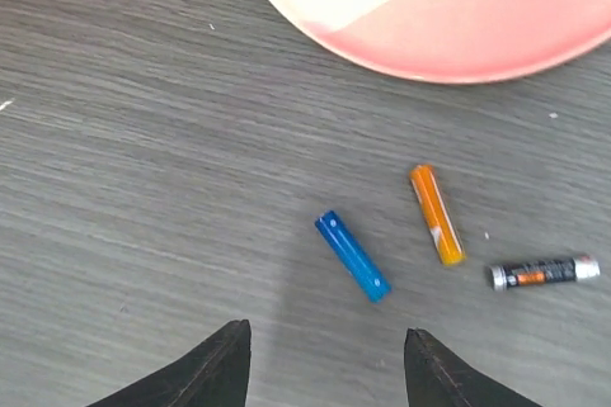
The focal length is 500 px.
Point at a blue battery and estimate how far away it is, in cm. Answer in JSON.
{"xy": [330, 226], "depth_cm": 20.7}
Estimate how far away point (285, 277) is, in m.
0.22
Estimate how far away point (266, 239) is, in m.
0.22
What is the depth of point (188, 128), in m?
0.22
